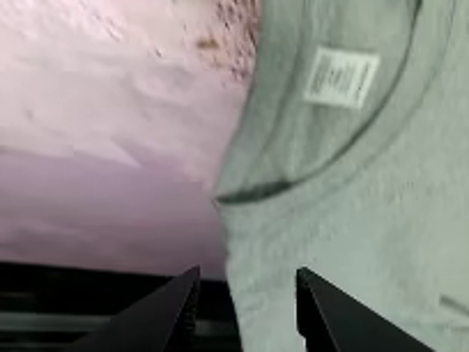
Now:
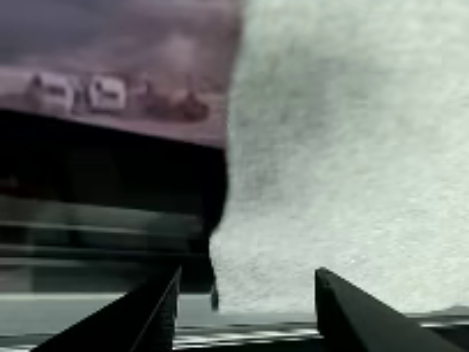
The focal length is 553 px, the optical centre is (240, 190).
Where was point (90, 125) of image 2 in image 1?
[63, 265]
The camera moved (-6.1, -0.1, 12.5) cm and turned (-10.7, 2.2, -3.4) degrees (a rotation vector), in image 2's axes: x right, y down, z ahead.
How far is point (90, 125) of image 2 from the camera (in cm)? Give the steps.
In image 1: (63, 265)
Lens distortion: small
Without the rotation = (63, 265) rotated by (10.7, -2.2, 3.4) degrees = (39, 150)
Disparity in x = 39 - 90 = -51 px
Pixels from centre = 39 - 240 = -201 px
Depth = (focal length * move right - pixels from centre * move ahead) / disparity = (553 * (-6.1) - (-201) * 12.5) / (-51) = (-3373.3 - (-2512.5)) / (-51) = -860.8 / (-51) = 16.9 cm
